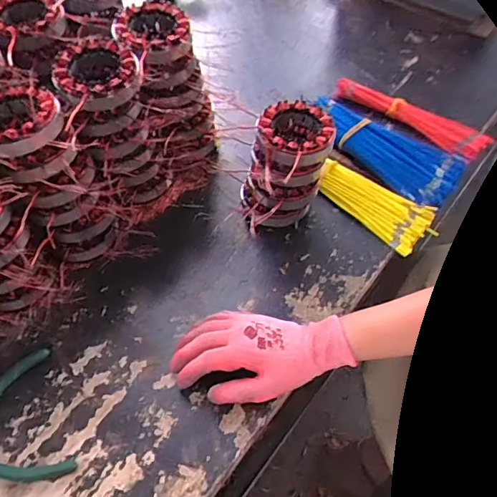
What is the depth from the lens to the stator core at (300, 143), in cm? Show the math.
Opposite edges: (256, 138), (335, 138)
True span across the view ≈ 9.1 cm
Span in pixels = 335 - 256 = 79 px
Focal length ≈ 490 px
Distance = focal length · true span / span in pixels = 490 · 9.1 / 79 = 56.4 cm
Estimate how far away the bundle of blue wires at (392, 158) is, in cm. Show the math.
Opposite edges: (316, 103), (465, 171)
True span across the view ≈ 23.0 cm
Span in pixels = √((465 - 316)² + (171 - 103)²) = 164 px
Distance = focal length · true span / span in pixels = 490 · 23.0 / 164 = 68.7 cm
